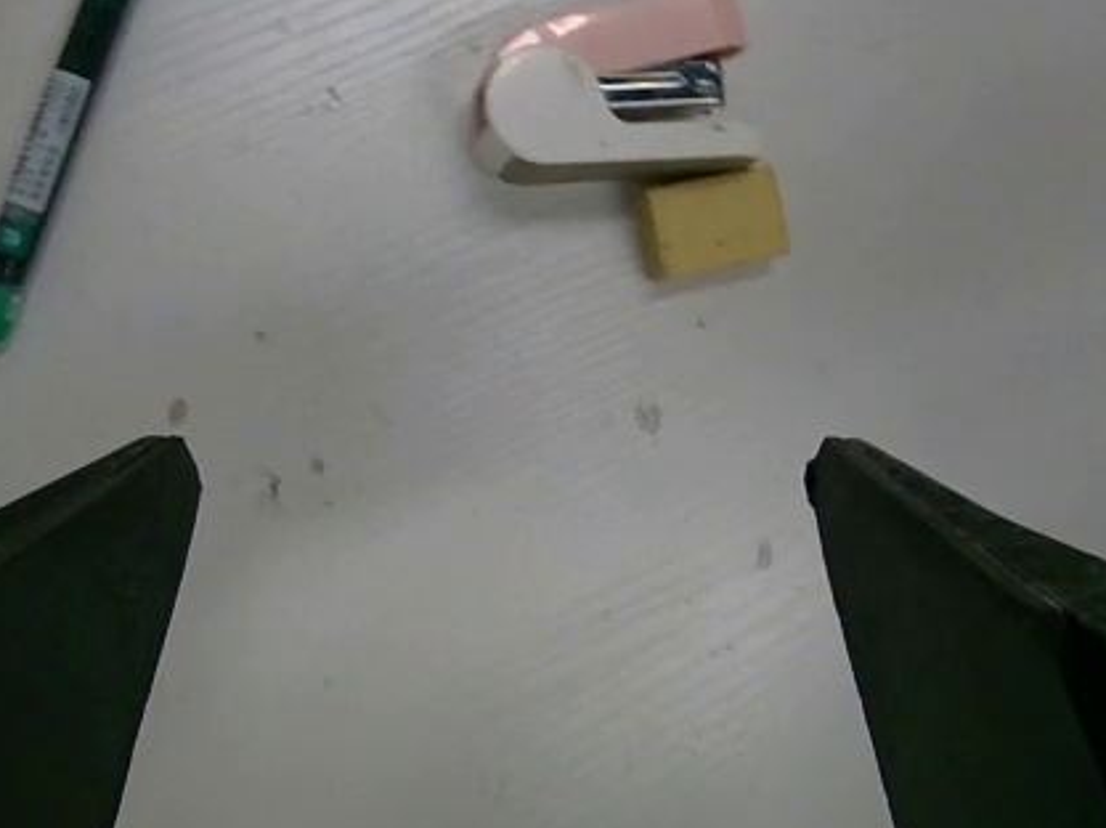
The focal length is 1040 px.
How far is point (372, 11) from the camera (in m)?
0.237
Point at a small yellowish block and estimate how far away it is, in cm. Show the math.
Location: (714, 216)
Edge pixels: (641, 238), (785, 211)
Size in the image = √((785 - 641)² + (238 - 211)²) = 147 px
Physical size ≈ 3.5 cm
Depth = focal length × physical size / size in the image = 1040 × 3.5 / 147 = 24.8 cm
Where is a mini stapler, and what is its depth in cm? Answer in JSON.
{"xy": [603, 104], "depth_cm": 22.2}
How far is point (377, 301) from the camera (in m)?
0.237
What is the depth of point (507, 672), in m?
0.243
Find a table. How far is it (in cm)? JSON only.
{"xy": [486, 704], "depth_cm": 24.2}
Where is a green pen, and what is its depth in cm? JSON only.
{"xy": [88, 43], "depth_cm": 21.7}
